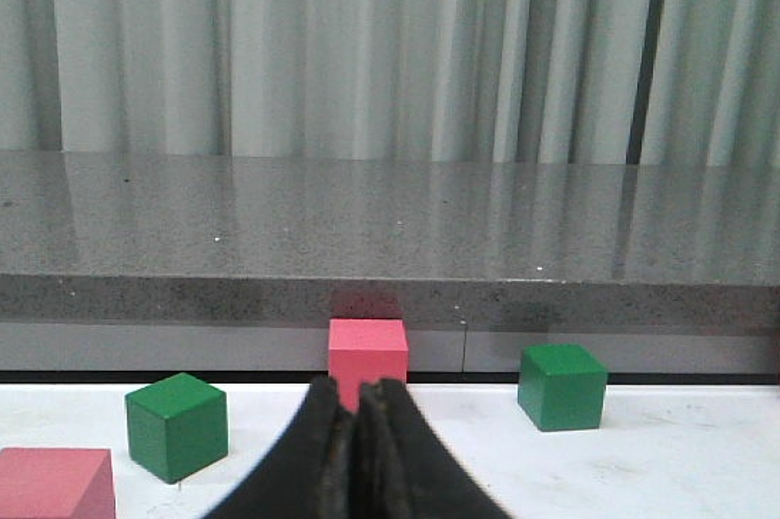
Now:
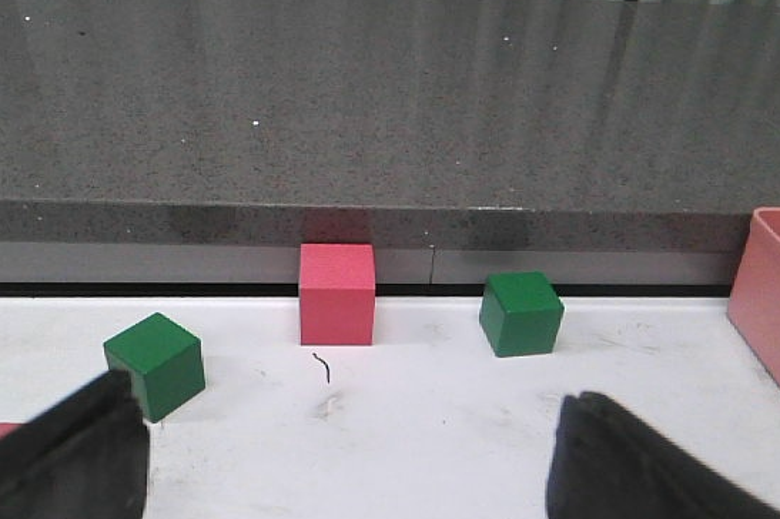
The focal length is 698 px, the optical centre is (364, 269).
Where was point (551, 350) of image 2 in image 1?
[597, 426]
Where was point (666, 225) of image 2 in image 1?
[701, 299]
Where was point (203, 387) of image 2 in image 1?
[225, 453]
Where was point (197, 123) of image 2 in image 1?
[230, 229]
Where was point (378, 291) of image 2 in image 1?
[409, 373]
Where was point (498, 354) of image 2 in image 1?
[541, 428]
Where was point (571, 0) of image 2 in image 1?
[576, 164]
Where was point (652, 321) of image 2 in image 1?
[703, 403]
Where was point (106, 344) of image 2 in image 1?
[128, 396]
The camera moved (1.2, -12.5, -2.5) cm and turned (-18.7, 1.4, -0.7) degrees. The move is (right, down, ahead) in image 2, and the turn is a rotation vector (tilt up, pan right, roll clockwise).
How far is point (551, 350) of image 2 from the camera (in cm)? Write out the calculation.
In image 1: (597, 426)
Lens distortion: small
Corrected for the turn = (597, 426) rotated by (18.7, -1.4, 0.7) degrees = (573, 198)
Shift in y = 198 - 350 = -152 px
Pixels from centre = 198 - 269 = -71 px
Depth = (focal length * move down - pixels from centre * move ahead) / shift = (698 * (-12.5) - (-71) * (-2.5)) / (-152) = (-8725 - 177.5) / (-152) = -8902.5 / (-152) = 58.6 cm
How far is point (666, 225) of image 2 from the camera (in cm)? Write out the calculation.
In image 1: (701, 299)
Lens distortion: small
Corrected for the turn = (701, 299) rotated by (18.7, -1.4, 0.7) degrees = (694, 71)
Shift in y = 71 - 225 = -154 px
Pixels from centre = 71 - 269 = -198 px
Depth = (focal length * move down - pixels from centre * move ahead) / shift = (698 * (-12.5) - (-198) * (-2.5)) / (-154) = (-8725 - 495) / (-154) = -9220 / (-154) = 59.9 cm
